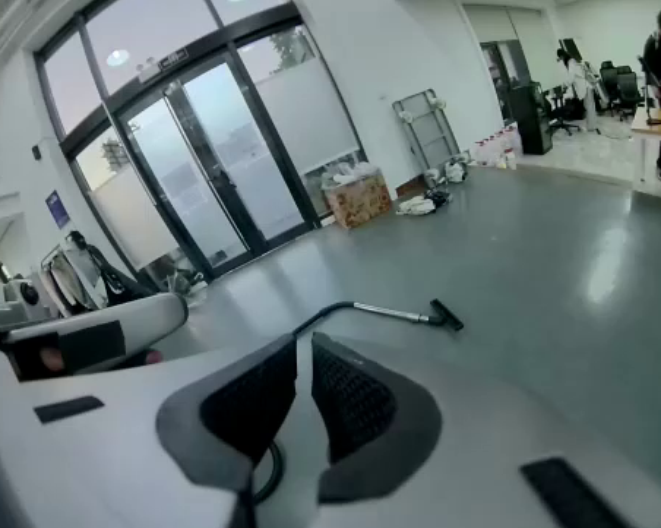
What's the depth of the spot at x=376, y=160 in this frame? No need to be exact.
About 2.4 m.

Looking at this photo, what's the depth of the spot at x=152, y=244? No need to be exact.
Around 2.3 m.

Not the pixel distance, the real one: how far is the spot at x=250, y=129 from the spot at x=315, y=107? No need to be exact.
0.8 m

